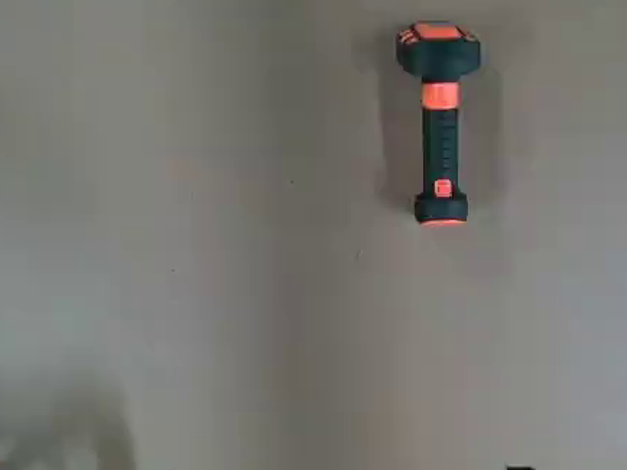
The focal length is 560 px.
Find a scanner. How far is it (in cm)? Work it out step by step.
Location: (439, 120)
Opposite edges: (438, 22), (438, 224)
Apparent size = 224 - 22 = 202 px
True size: about 17.8 cm
Distance = focal length * true size / apparent size = 560 * 17.8 / 202 = 49.3 cm
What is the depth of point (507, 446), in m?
0.61
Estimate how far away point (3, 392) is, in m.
0.61
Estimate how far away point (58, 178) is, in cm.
56.8
